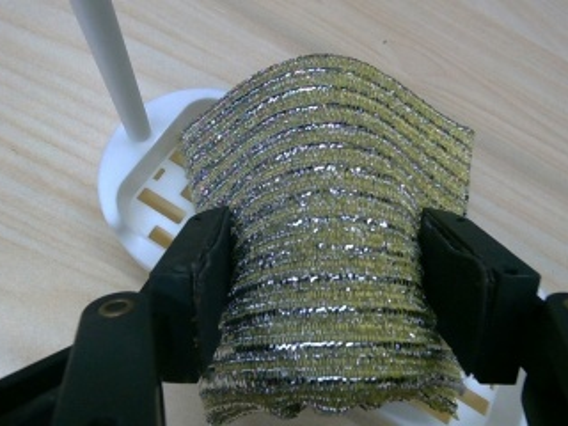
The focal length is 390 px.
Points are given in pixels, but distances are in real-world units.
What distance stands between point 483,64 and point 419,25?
0.125 feet

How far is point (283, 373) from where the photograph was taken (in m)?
0.072

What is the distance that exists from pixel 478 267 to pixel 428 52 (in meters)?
0.154

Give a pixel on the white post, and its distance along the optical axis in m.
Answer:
(110,68), 0.091 m

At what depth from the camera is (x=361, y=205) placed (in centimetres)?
8.3

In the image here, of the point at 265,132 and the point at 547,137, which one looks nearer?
the point at 265,132

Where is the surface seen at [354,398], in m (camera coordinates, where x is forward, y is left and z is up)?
(0.071, -0.013, -0.034)

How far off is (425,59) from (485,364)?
0.523ft

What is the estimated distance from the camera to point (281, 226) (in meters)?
0.083

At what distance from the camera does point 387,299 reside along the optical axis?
7.6 centimetres

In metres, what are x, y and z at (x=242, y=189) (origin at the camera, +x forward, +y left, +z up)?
(0.093, 0.010, 0.006)

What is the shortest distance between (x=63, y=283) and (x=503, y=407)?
0.149 metres

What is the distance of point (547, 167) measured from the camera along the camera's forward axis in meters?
0.179

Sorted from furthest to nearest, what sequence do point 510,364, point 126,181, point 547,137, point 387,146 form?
point 547,137, point 126,181, point 387,146, point 510,364

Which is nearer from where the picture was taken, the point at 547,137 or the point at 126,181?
the point at 126,181

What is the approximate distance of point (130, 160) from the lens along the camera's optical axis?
0.399 ft

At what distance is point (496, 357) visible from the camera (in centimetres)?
7.0

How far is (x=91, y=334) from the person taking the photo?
59mm
